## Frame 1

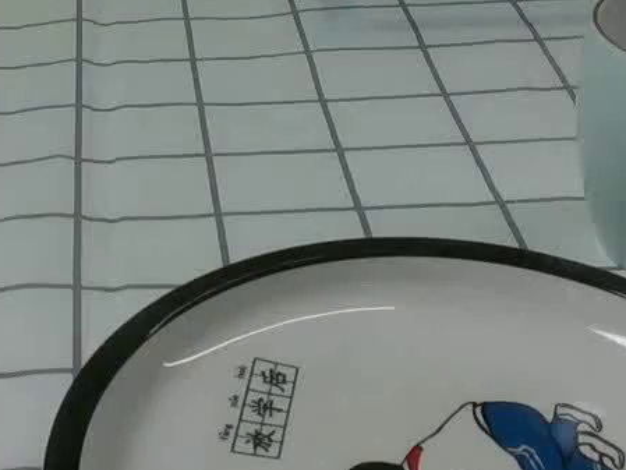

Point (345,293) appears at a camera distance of 0.37 m.
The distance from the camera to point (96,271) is 0.39 m.
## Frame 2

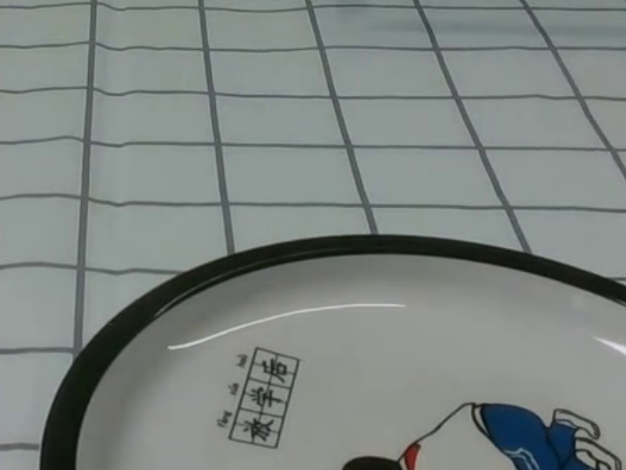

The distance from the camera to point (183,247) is 0.40 m.
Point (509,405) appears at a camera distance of 0.34 m.
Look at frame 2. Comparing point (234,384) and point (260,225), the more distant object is point (260,225).
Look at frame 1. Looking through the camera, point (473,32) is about 0.55 m away.
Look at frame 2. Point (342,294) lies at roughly 0.37 m from the camera.
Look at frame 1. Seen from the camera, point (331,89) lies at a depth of 0.51 m.
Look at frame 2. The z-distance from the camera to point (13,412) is 0.33 m.
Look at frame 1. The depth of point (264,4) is 0.57 m.
